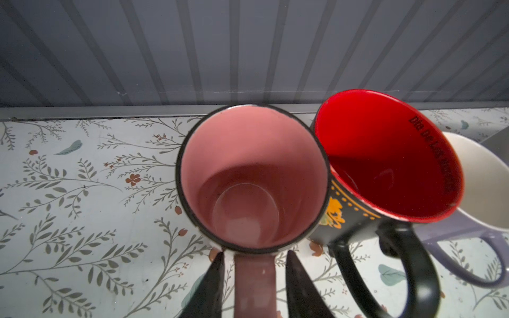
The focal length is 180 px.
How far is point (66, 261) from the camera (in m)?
0.166
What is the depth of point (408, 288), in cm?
9.8
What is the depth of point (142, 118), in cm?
25.2
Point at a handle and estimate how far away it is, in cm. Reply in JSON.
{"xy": [255, 267], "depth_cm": 8.2}
